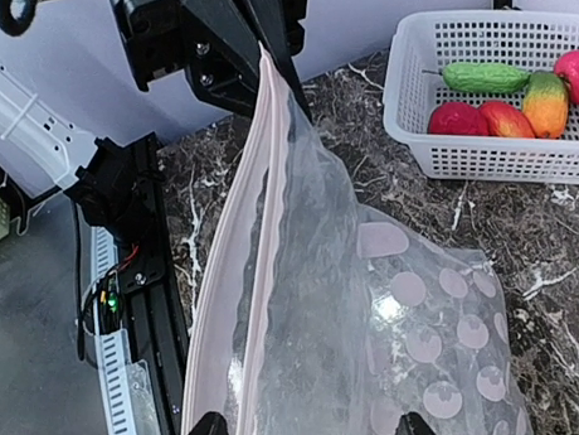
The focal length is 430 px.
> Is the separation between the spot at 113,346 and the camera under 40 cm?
no
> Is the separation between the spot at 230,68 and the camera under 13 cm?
no
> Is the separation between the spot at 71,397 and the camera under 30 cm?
no
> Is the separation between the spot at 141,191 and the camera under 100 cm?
yes
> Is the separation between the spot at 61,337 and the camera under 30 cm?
no
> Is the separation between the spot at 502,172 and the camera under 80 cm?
yes
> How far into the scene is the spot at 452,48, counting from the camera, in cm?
That's 55.2 cm.
